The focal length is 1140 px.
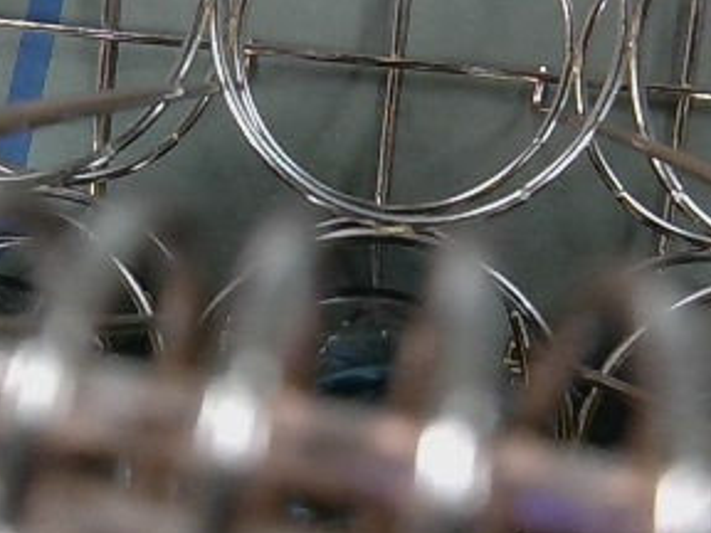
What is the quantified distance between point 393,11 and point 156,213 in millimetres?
94

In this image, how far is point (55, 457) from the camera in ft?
0.391

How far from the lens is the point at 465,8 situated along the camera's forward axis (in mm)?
344

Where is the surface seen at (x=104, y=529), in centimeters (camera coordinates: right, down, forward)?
(-2.5, 2.7, 11.4)

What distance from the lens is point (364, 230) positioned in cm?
34.2

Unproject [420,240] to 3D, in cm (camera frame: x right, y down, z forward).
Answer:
(1.9, -0.8, 33.9)

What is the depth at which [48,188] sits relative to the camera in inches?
13.68

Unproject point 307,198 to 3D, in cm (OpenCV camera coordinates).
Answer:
(-1.5, -2.1, 34.7)

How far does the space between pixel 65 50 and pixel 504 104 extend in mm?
134

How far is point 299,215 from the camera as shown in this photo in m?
0.349

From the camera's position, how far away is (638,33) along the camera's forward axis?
33.8cm

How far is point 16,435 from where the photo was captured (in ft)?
0.399

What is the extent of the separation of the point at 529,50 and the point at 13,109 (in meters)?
0.157

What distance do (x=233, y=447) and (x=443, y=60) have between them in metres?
0.252

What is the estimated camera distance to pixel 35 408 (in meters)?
0.122

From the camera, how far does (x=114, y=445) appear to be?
118 millimetres
